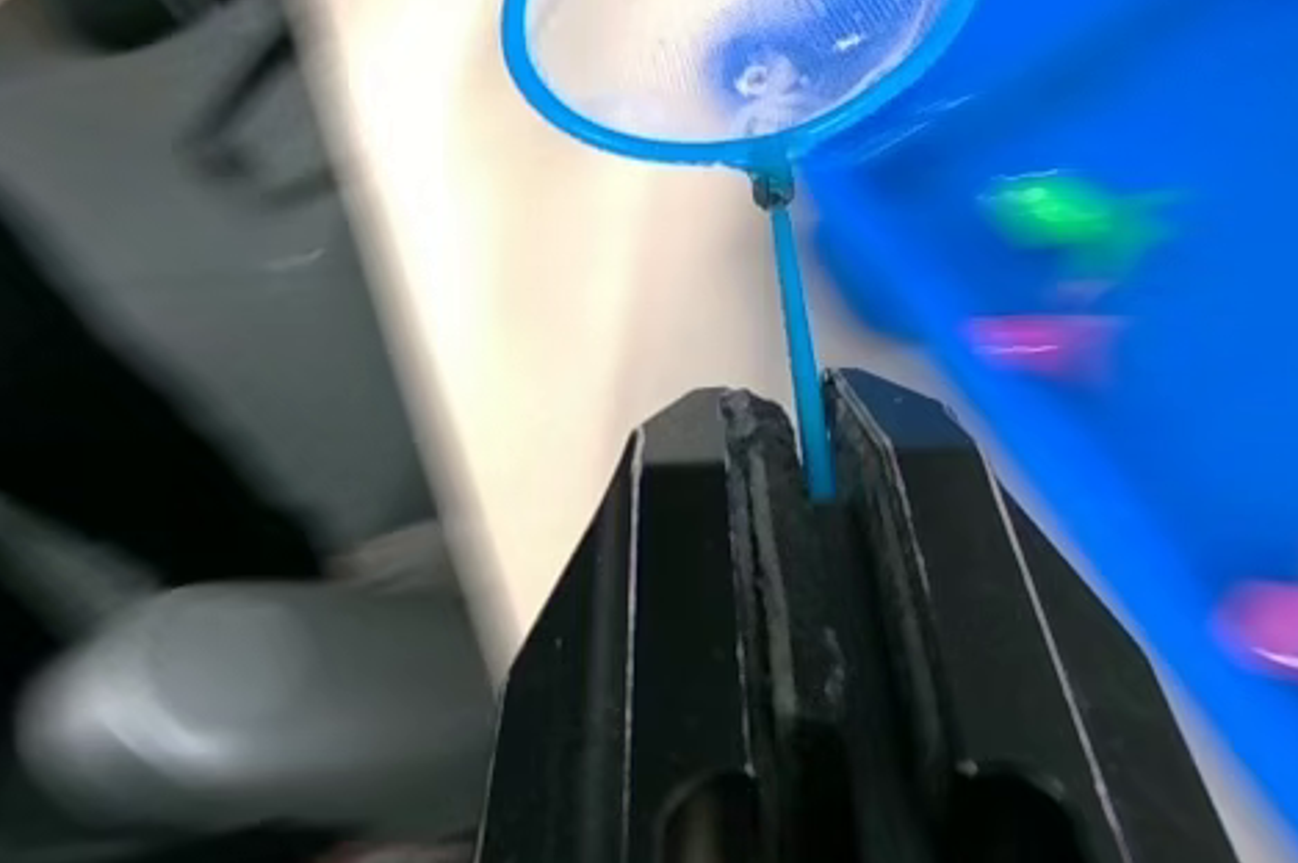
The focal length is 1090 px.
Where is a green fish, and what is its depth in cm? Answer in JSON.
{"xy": [1050, 211], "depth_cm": 27.8}
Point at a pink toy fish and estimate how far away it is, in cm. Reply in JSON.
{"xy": [1064, 349], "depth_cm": 26.2}
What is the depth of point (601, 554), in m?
0.069
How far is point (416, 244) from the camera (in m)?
0.382
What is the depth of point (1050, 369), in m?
0.260
